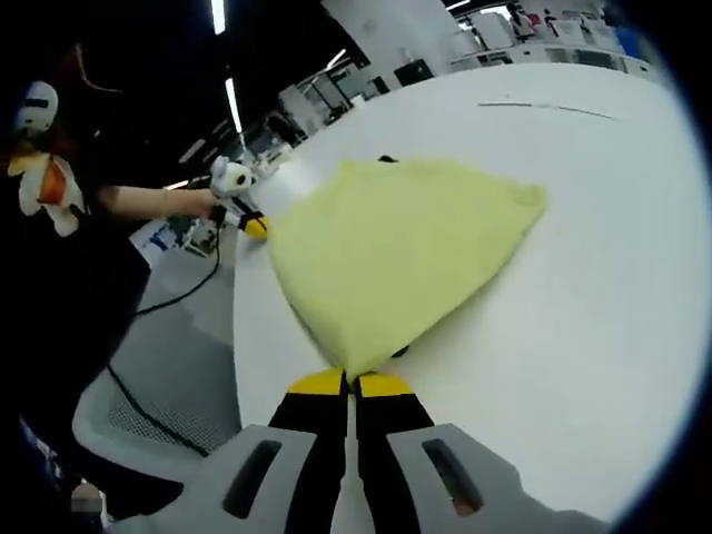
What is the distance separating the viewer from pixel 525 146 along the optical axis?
0.19 meters

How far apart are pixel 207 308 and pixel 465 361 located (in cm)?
37.1

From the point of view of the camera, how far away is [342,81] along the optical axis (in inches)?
182.77

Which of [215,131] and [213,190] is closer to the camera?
[213,190]

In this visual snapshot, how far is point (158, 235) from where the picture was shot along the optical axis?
5.03 m

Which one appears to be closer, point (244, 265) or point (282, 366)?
point (282, 366)

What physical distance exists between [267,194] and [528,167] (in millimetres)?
852

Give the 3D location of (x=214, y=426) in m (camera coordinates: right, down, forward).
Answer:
(-0.138, 0.159, 0.166)

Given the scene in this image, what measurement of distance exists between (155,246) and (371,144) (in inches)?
281.72

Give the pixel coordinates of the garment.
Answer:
(389, 257)

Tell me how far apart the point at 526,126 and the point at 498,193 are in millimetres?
175

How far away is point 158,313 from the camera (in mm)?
258

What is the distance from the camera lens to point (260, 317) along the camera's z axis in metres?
0.26

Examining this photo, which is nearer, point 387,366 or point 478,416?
point 478,416

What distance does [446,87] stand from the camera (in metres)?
0.58

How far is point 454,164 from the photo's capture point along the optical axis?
22.7 cm

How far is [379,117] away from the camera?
69.2 centimetres

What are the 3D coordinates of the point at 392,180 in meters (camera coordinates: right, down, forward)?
(0.049, -0.105, 0.270)
